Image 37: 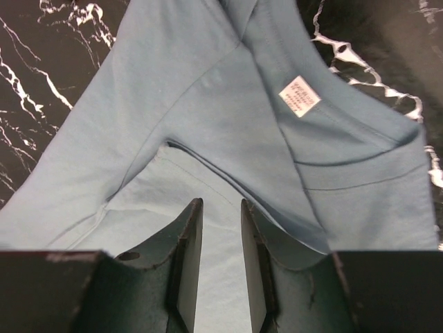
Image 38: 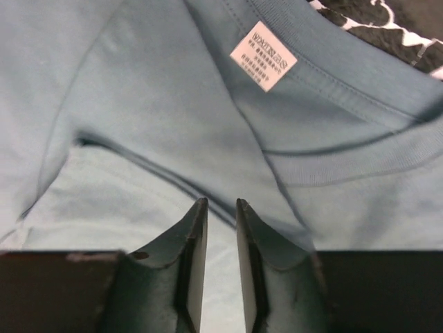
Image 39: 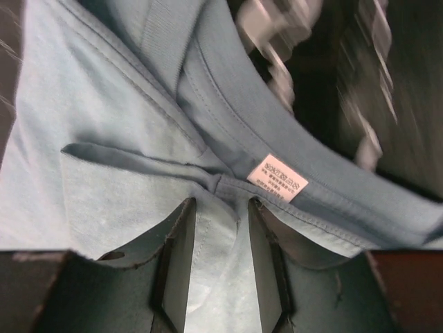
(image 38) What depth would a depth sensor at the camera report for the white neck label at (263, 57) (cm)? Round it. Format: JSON {"result_cm": 12}
